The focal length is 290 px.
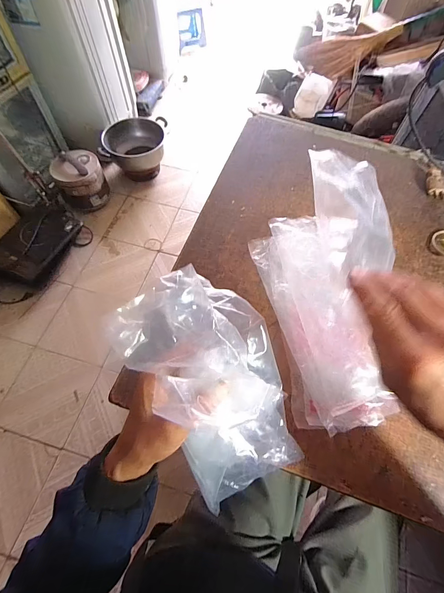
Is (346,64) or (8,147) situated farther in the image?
(346,64)

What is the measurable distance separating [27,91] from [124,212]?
0.60 metres

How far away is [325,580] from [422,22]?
2.60 m

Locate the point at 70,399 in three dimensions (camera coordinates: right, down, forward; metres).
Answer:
(-0.580, 0.395, 1.096)

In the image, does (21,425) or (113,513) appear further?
(21,425)

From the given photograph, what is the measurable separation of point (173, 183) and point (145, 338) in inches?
60.23

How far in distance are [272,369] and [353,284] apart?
11.8 centimetres

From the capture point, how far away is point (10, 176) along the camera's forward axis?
1215 millimetres

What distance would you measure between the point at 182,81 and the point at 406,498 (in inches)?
102.48

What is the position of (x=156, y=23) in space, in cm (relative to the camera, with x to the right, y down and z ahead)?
(-39.2, -162.2, 169.5)

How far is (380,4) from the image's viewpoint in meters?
1.91

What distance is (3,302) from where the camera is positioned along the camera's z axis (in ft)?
3.97

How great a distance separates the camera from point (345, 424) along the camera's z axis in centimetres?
32.4

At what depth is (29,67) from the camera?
1176 millimetres

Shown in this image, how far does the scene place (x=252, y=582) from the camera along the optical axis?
1.516 ft

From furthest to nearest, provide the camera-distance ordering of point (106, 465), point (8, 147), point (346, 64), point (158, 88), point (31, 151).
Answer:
point (158, 88) > point (346, 64) > point (31, 151) > point (8, 147) > point (106, 465)

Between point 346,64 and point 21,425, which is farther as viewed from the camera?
point 346,64

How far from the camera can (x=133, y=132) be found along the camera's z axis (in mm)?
1508

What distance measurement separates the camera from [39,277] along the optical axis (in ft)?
4.08

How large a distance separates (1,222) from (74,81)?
2.344 feet

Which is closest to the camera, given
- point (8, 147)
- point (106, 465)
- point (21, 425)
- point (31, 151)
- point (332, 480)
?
point (106, 465)

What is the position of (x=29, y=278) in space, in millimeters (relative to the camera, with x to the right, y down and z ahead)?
(-820, -77, 1216)

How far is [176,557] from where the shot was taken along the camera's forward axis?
1.504 ft
